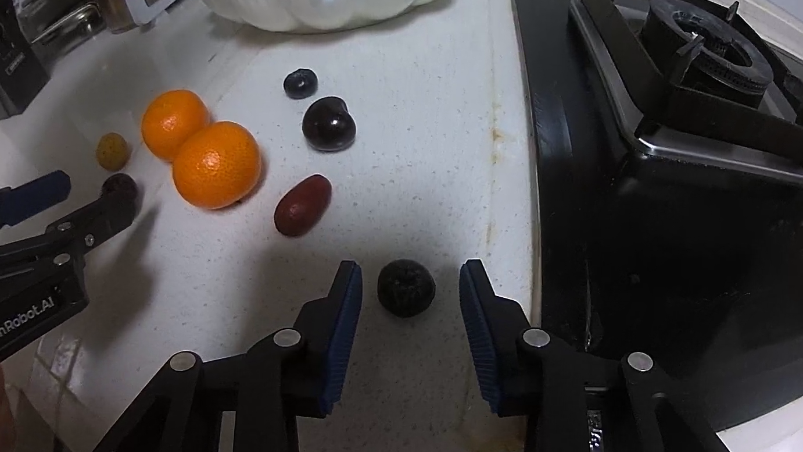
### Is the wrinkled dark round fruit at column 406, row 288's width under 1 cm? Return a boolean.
False

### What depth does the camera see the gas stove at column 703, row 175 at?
16.0 cm.

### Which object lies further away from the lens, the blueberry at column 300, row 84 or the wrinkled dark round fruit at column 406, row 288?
The blueberry.

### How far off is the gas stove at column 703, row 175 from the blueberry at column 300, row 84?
25.5 cm.

